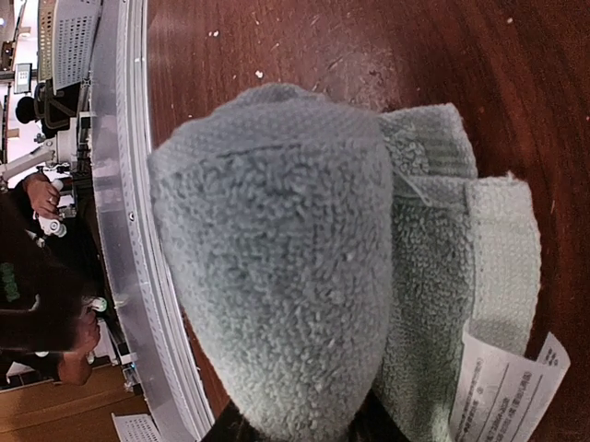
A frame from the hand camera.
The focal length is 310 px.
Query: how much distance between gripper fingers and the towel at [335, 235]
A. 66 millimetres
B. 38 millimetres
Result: A
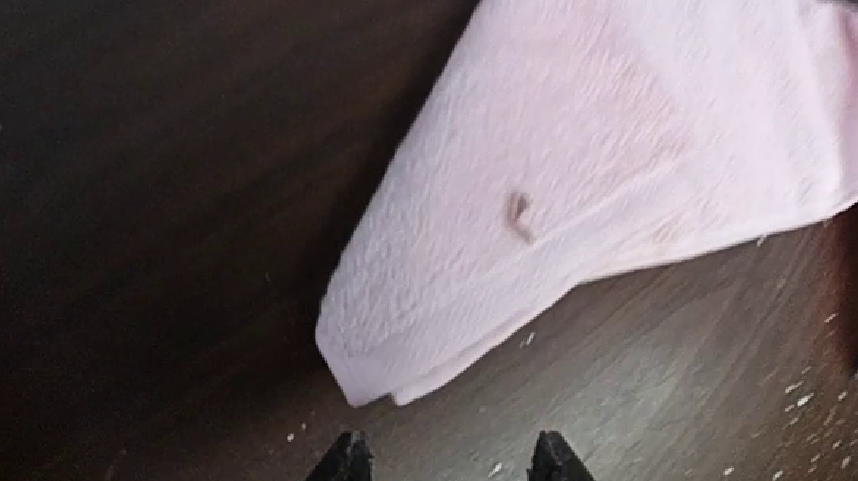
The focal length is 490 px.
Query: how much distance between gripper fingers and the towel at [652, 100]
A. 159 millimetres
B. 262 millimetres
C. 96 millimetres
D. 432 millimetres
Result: A
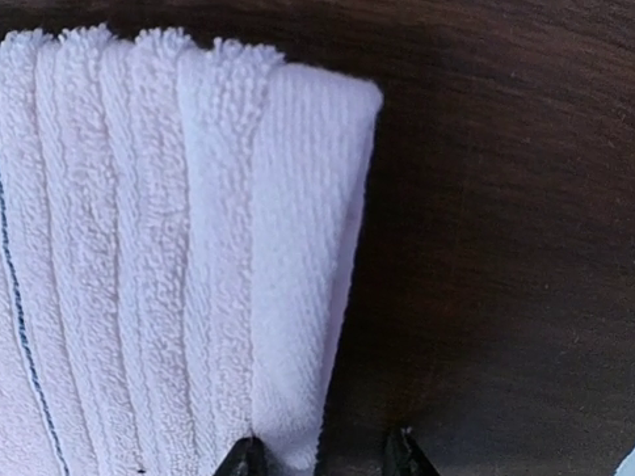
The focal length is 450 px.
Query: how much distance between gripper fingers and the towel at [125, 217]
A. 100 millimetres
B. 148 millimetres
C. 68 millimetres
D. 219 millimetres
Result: C
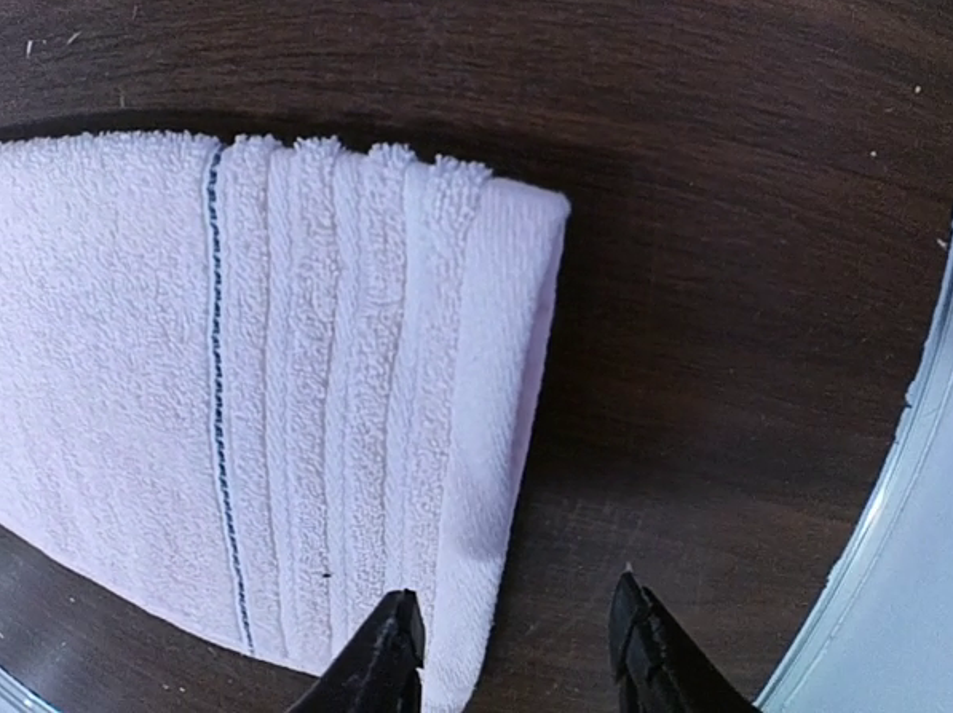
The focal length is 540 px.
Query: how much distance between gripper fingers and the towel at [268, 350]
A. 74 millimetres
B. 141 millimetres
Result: A
